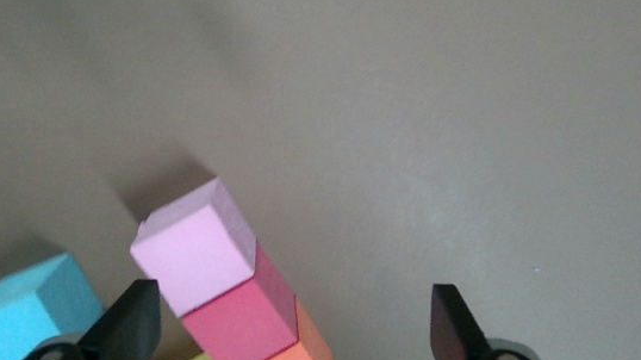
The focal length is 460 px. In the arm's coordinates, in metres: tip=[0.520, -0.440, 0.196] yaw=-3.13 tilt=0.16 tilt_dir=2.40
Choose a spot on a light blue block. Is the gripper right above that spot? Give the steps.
Light blue block: pixel (44, 300)
Spot straight below the gripper: (281, 162)
Gap right in the image ≈ -0.165 m
Gap up in the image ≈ -0.075 m
Image right, in the arm's axes = (cos(yaw), sin(yaw)) = (cos(-3.13), sin(-3.13)) = (-1.000, -0.012)
Image up, in the arm's axes = (-sin(yaw), cos(yaw)) = (0.012, -1.000)
Move = gap right × image right + gap up × image up = -0.165 × (-1.000, -0.012) + (-0.075) × (0.012, -1.000) = (0.164, 0.077) m
Target = tip + move = (0.520, -0.440) + (0.164, 0.077) = (0.684, -0.363) m
Distance to move = √(0.164² + 0.077²) = 0.181 m
Lined up (within 0.02 m)? 0.181 ≥ 0.02, so no
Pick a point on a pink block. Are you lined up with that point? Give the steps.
Pink block: pixel (248, 324)
Spot straight below the gripper: (281, 162)
Gap right in the image ≈ -0.029 m
Gap up in the image ≈ -0.100 m
Image right, in the arm's axes = (cos(yaw), sin(yaw)) = (cos(-3.13), sin(-3.13)) = (-1.000, -0.012)
Image up, in the arm's axes = (-sin(yaw), cos(yaw)) = (0.012, -1.000)
Move = gap right × image right + gap up × image up = -0.029 × (-1.000, -0.012) + (-0.100) × (0.012, -1.000) = (0.028, 0.100) m
Target = tip + move = (0.520, -0.440) + (0.028, 0.100) = (0.548, -0.340) m
Distance to move = √(0.028² + 0.100²) = 0.104 m
Lined up (within 0.02 m)? 0.104 ≥ 0.02, so no
